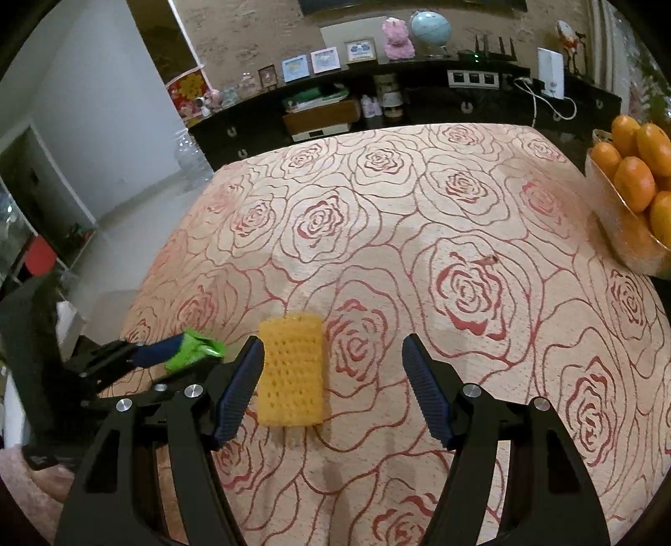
In the depth comparison of the spot at column 180, row 259 and the spot at column 481, row 206, the closer one is the spot at column 481, row 206.
In the depth comparison of the spot at column 483, row 98 and the spot at column 506, row 168, the closer one is the spot at column 506, row 168.
In the depth comparison of the spot at column 402, row 330 and the spot at column 319, row 263, the closer one is the spot at column 402, row 330.
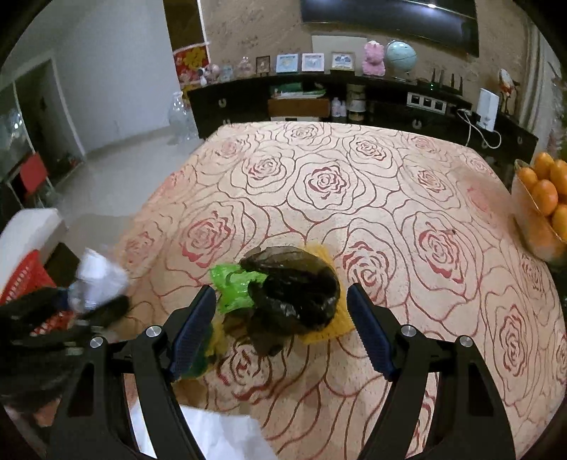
In the depth comparison of the spot at column 316, row 67 and the spot at column 140, row 162, the closer one is the spot at column 316, row 67.
In the depth comparison of the spot at column 346, row 352 and the spot at column 107, row 209, the closer one is the spot at column 346, row 352.
In the depth comparison of the spot at column 305, row 307 and the spot at column 121, row 338, the closer one is the spot at column 305, row 307.
